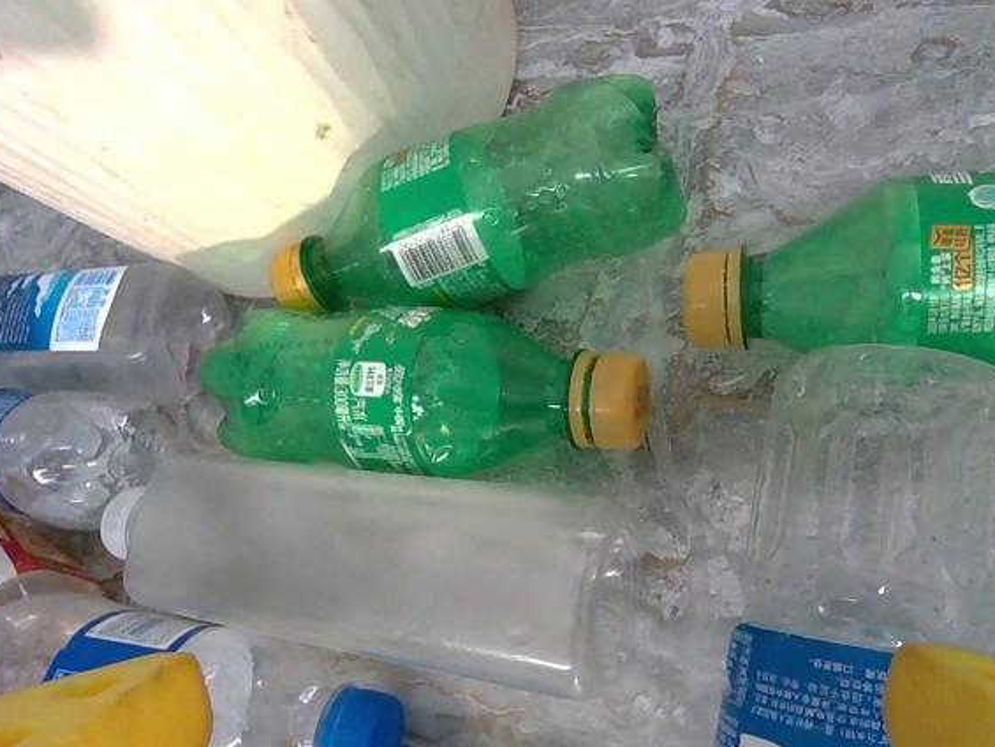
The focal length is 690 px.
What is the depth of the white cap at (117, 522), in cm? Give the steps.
Real size ≈ 2.6 cm
Edges: (110, 552), (127, 488)
Size in the image = √((127 − 110)² + (552 − 488)²) = 66 px
Distance = focal length × real size / size in the image = 690 × 2.6 / 66 = 27.2 cm
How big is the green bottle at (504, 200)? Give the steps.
Real size ≈ 15.3 cm
Edges: (274, 281), (660, 146)
Size in the image = √((660 − 274)² + (281 − 146)²) = 409 px
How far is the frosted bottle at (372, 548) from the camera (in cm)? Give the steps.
Real size ≈ 5.3 cm
Edges: (354, 651), (386, 474)
Size in the image = √((386 − 354)² + (651 − 474)²) = 180 px
Distance = focal length × real size / size in the image = 690 × 5.3 / 180 = 20.3 cm
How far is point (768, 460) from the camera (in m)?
0.179
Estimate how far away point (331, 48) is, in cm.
22.2
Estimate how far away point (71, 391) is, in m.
0.288
